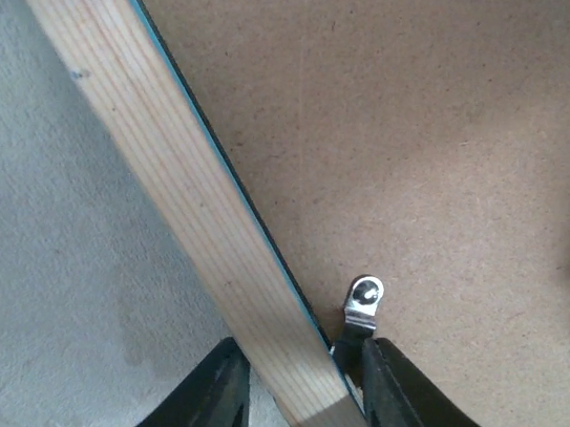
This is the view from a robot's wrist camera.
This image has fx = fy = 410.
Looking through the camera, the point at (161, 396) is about 4.0 inches away.
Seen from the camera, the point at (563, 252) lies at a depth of 4.3 inches.
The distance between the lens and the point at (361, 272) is 4.0 inches.
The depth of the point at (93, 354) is 3.8 inches.
